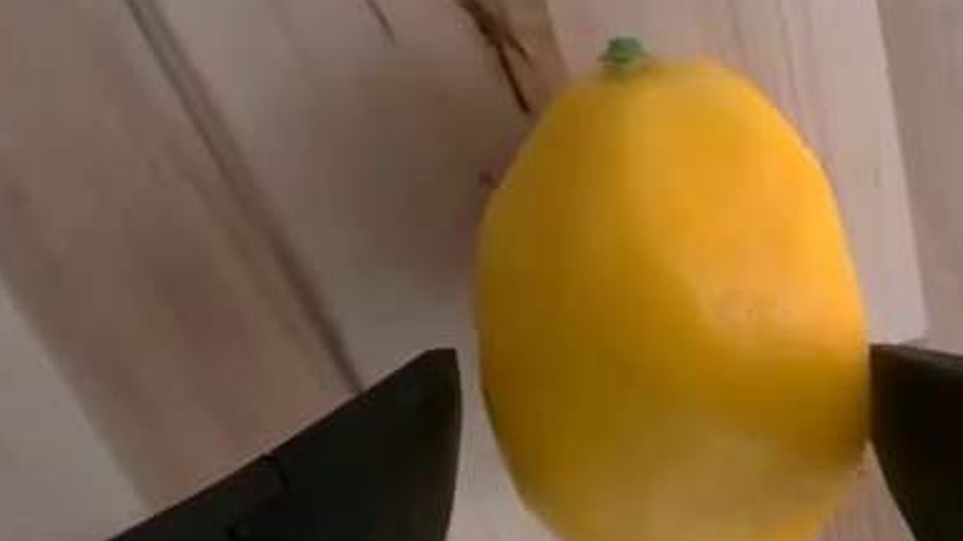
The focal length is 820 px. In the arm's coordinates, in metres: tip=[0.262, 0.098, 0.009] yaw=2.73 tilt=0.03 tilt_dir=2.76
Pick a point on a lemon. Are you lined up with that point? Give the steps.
Lemon: at (672, 323)
Spot straight below the gripper: (669, 379)
Gap right in the picture ≈ -0.002 m
Gap up in the picture ≈ 0.018 m
Picture right, in the arm's axes = (cos(yaw), sin(yaw)) = (cos(2.73), sin(2.73)) = (-0.916, 0.400)
Picture up, in the arm's axes = (-sin(yaw), cos(yaw)) = (-0.400, -0.916)
Move = gap right * picture right + gap up * picture up = -0.002 * (-0.916, 0.400) + 0.018 * (-0.400, -0.916) = (-0.005, -0.017) m
Goal = tip + move = (0.262, 0.098) + (-0.005, -0.017) = (0.257, 0.081) m
Length of the move = sqrt((-0.005)^2 + (-0.017)^2) = 0.018 m
Lined up (within 0.02 m)? 0.018 < 0.02, so yes
